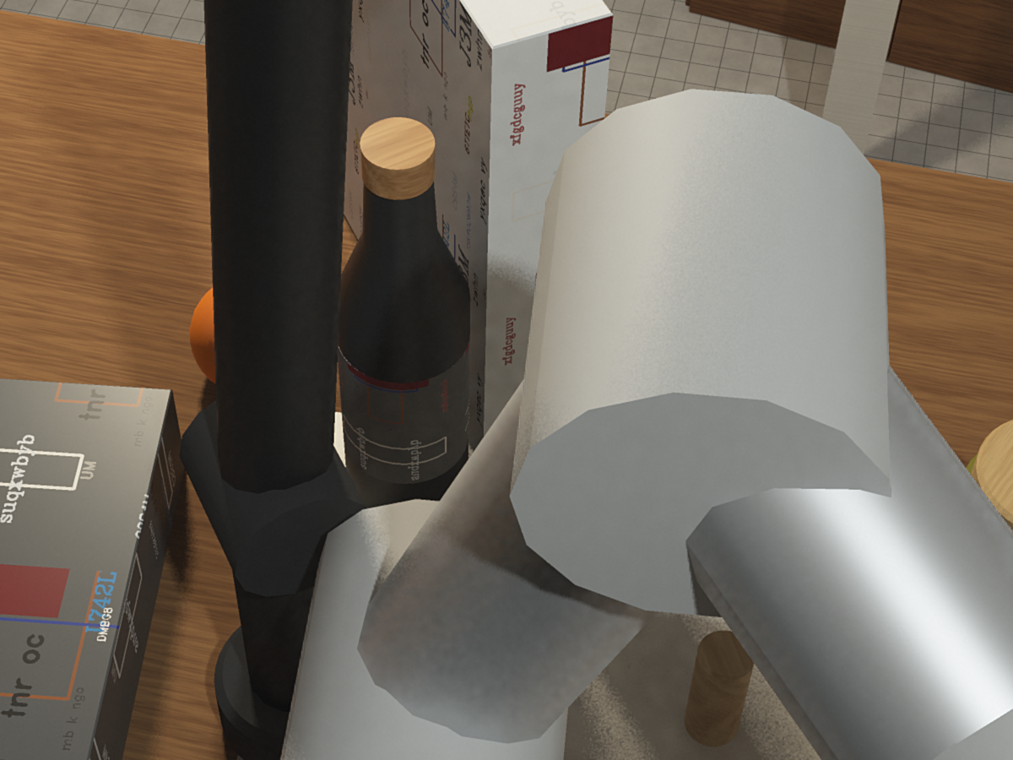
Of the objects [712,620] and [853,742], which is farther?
[712,620]

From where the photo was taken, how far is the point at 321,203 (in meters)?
0.597

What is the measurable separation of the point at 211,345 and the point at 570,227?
462mm

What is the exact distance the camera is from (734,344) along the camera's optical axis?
18.01 inches

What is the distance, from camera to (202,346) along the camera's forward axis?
946 millimetres

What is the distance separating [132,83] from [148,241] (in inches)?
5.10

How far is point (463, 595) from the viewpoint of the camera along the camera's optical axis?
22.65 inches

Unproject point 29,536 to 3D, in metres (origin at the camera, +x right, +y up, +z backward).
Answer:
(-0.213, -0.070, -0.850)

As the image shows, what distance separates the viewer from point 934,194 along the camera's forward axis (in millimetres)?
1081

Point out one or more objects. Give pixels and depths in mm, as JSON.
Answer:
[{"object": "bottle", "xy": [403, 329], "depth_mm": 814}]

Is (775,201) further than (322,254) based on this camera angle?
No

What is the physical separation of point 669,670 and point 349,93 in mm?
329

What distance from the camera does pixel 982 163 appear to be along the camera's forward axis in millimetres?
2438

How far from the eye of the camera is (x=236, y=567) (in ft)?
2.309

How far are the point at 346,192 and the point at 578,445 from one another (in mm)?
590

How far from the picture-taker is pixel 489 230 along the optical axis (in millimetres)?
818

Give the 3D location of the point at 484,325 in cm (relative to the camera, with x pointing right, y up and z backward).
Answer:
(-1.0, 2.5, -86.7)

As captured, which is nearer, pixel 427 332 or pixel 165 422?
pixel 427 332
